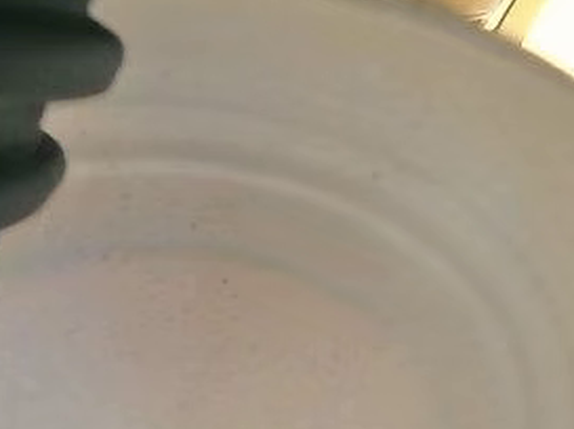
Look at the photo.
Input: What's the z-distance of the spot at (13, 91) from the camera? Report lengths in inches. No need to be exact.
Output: 2 in.
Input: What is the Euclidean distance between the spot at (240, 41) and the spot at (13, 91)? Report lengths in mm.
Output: 42 mm.
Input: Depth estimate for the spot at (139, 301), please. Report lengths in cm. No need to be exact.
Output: 13 cm.
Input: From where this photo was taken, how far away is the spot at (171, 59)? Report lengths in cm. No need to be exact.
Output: 9 cm.
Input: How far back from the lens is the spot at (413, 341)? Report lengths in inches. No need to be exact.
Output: 6 in.
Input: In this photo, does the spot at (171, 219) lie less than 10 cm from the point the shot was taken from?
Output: No.
